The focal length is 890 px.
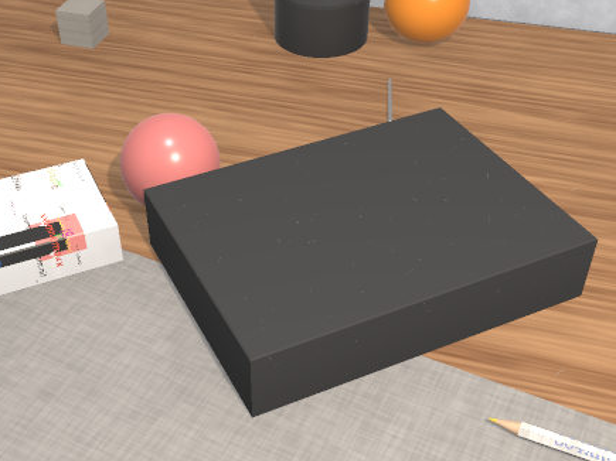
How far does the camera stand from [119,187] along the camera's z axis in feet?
1.889

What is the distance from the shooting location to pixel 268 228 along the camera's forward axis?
0.478 m

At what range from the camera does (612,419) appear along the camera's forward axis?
43.5 cm

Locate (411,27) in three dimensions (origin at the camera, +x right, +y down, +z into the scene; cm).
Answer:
(7.9, -15.6, 70.4)

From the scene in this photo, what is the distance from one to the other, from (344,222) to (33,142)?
256 mm

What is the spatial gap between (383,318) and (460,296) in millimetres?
45

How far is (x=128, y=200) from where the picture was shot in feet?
1.855

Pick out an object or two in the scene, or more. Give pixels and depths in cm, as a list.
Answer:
- box (33, 229): 49.5 cm
- ball (166, 153): 51.4 cm
- cube (82, 21): 70.9 cm

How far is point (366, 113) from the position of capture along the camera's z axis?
649mm

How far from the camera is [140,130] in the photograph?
1.717ft

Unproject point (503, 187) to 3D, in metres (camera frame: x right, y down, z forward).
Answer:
(0.109, -0.024, 0.510)

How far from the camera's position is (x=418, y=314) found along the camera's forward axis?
44.2cm

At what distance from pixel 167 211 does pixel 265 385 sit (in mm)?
123

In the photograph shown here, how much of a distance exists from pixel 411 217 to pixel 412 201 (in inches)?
0.56

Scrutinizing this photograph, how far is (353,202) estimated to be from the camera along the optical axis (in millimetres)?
497
